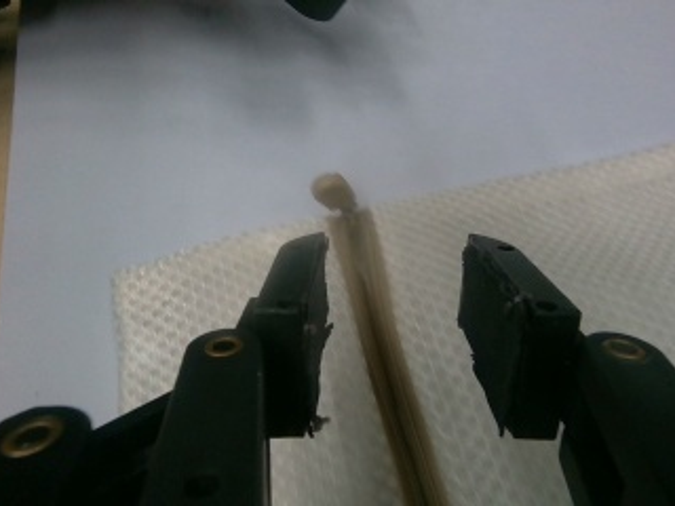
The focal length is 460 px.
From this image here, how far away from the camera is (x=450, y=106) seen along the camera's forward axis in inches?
7.49

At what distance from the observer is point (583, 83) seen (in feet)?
0.638

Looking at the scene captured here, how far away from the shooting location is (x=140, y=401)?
0.136 m

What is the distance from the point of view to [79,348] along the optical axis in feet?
0.488

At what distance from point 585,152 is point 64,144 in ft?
0.682

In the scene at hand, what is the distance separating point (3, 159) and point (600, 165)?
0.246m

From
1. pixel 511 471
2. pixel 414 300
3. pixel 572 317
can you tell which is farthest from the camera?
pixel 414 300

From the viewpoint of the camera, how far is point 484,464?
12.1 cm

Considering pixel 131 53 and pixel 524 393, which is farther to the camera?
pixel 131 53

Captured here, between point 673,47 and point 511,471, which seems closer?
point 511,471

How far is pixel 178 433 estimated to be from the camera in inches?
2.14

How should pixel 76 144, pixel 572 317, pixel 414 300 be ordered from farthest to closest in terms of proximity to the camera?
pixel 76 144
pixel 414 300
pixel 572 317

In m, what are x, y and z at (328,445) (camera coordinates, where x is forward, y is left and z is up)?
(0.127, 0.003, -0.054)

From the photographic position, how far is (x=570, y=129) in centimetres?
18.3

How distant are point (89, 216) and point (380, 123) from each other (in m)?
0.117

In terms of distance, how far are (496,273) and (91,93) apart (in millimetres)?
191

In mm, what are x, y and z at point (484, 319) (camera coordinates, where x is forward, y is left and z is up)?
(88, -28, -13)

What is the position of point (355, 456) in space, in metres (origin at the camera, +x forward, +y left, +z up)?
(0.125, -0.005, -0.056)

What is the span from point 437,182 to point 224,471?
5.65 inches

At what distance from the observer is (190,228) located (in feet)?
0.548

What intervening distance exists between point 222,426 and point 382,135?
0.490 feet

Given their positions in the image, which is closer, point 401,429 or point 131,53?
point 401,429

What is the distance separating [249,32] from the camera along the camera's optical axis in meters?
0.213
